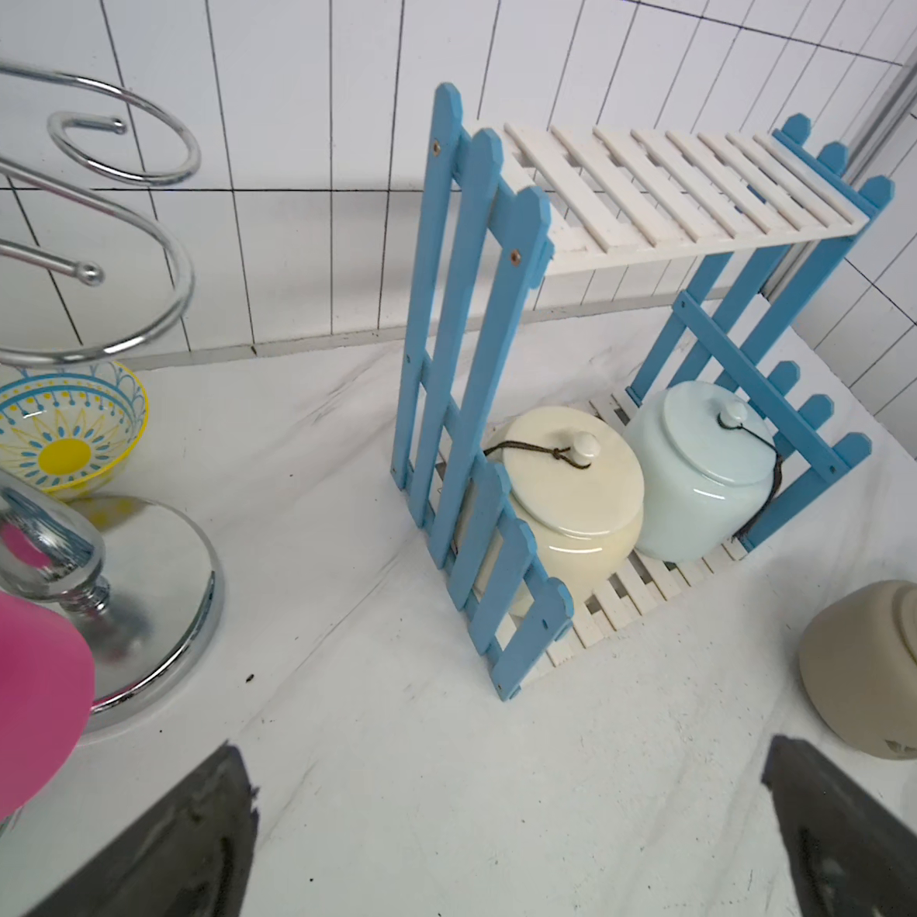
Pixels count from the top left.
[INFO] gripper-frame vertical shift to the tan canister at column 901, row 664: 19.9 centimeters down
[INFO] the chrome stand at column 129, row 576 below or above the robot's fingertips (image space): above
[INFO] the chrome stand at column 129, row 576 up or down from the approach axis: down
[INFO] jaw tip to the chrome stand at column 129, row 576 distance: 34.4 centimeters
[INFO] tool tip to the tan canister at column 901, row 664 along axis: 21.2 centimeters
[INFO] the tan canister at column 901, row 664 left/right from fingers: 28.8 centimeters right
